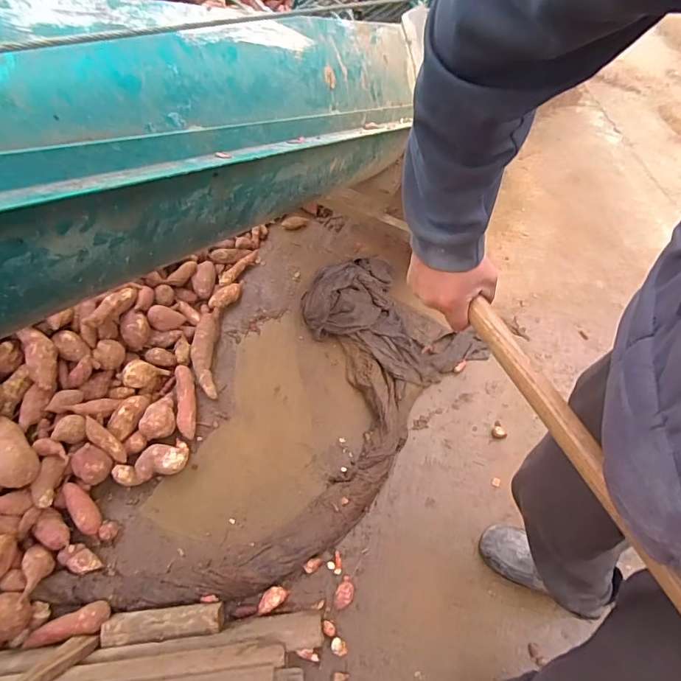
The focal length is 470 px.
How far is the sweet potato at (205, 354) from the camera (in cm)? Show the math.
Endpoints: (206, 308), (203, 392)
Actual span ≈ 26.0 cm
Span in the image = √((206 - 203)² + (392 - 308)²) = 84 px
Depth = focal length · actual span / span in the image = 470 · 26.0 / 84 = 145.5 cm
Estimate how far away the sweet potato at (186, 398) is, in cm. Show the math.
Endpoints: (183, 365), (187, 440)
Actual span ≈ 21.7 cm
Span in the image = √((187 - 183)² + (440 - 365)²) = 75 px
Depth = focal length · actual span / span in the image = 470 · 21.7 / 75 = 136.0 cm
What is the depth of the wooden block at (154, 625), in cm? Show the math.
Endpoints: (100, 633), (223, 617)
Actual span ≈ 26.4 cm
Span in the image = √((223 - 100)² + (633 - 617)²) = 124 px
Depth = focal length · actual span / span in the image = 470 · 26.4 / 124 = 100.1 cm
